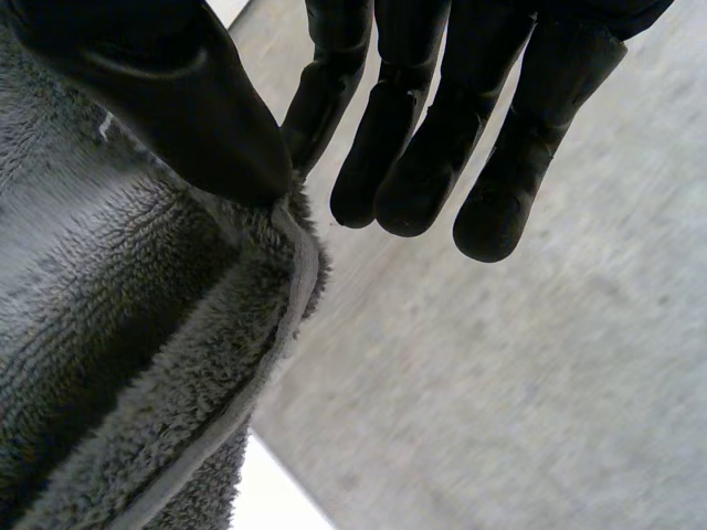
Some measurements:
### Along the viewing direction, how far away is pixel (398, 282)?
I'd estimate 73cm.

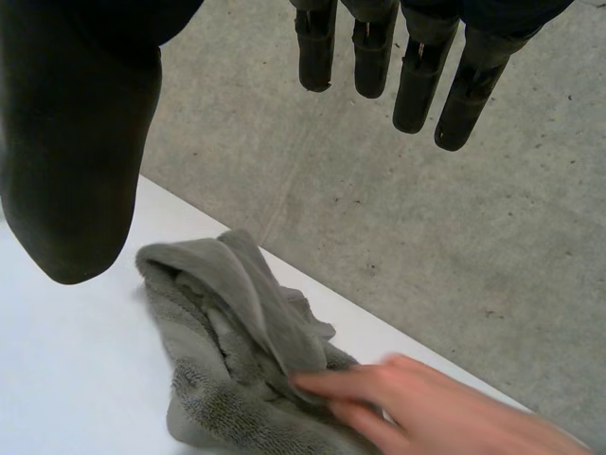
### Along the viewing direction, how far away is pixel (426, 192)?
I'd estimate 62cm.

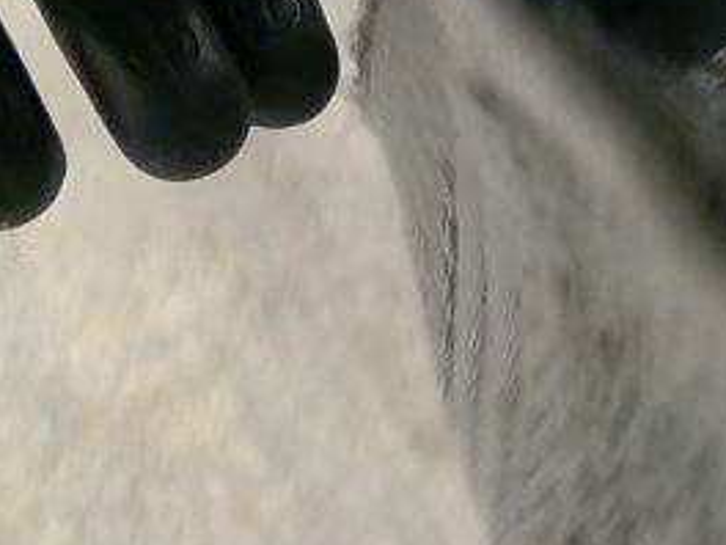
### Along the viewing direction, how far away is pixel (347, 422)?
I'd estimate 77cm.

